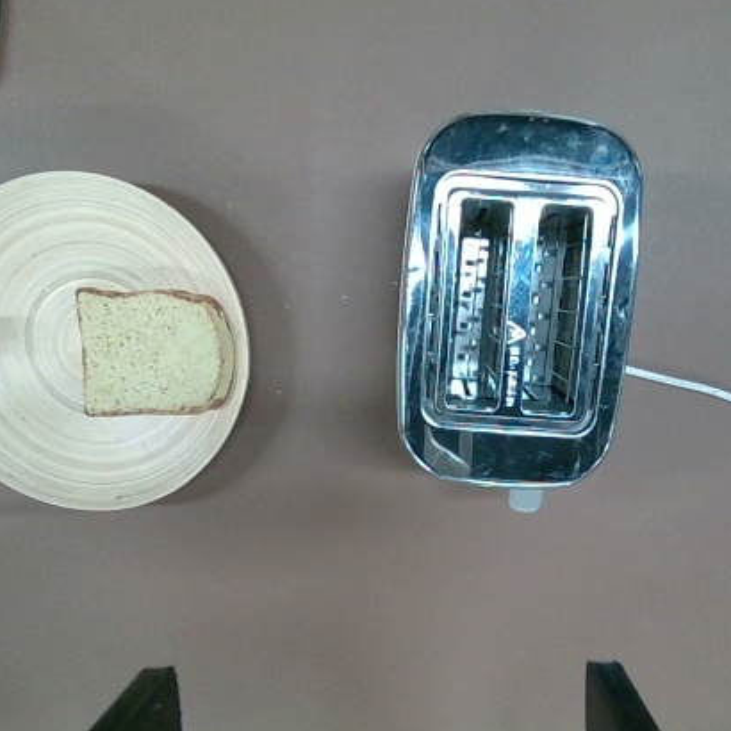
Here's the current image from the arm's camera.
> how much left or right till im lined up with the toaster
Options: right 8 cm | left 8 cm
right 8 cm
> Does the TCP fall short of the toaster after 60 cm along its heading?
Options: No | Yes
No
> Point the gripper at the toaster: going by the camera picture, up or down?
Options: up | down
up
